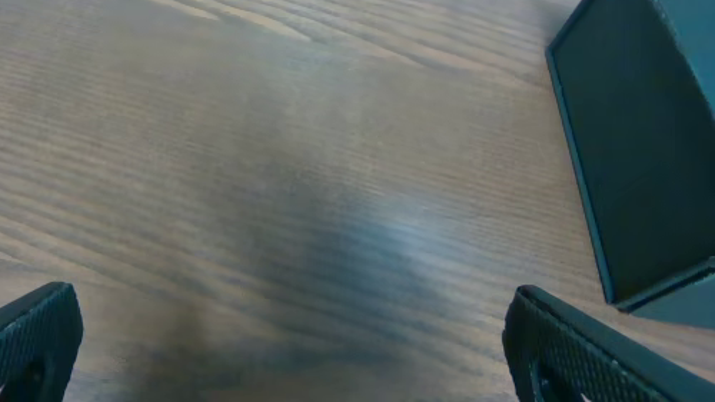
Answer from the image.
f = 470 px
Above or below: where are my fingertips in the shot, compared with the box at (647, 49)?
Below.

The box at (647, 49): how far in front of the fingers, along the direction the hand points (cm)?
15.1 cm.

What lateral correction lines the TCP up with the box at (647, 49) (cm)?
Right 17.5 cm.

